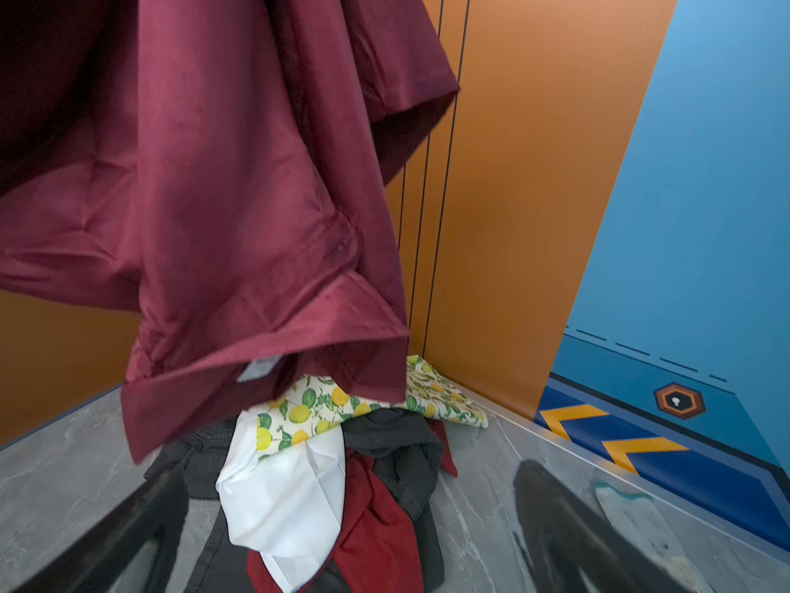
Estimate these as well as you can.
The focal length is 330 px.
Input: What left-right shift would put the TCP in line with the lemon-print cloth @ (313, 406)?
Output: Left: 0.040 m
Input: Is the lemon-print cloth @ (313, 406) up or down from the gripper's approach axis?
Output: Down
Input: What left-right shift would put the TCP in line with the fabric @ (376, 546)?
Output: Right: 0.029 m
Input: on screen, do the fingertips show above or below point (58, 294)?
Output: Below
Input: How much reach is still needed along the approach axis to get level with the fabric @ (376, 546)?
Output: About 0.127 m
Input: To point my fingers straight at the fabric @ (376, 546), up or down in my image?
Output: Down
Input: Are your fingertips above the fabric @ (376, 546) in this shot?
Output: Yes
